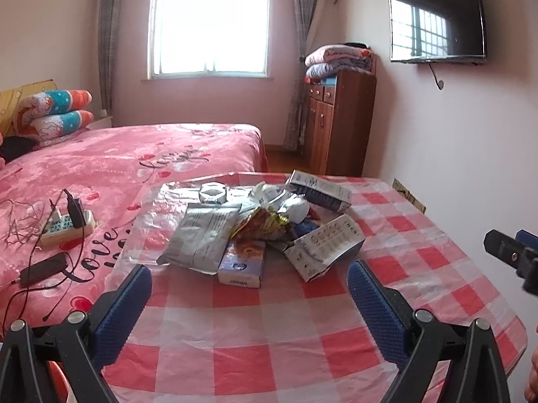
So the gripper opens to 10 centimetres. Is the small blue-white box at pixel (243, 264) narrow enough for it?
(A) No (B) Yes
B
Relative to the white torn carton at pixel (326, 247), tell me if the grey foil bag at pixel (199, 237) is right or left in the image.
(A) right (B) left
B
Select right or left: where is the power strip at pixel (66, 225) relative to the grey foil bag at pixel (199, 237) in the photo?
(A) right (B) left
B
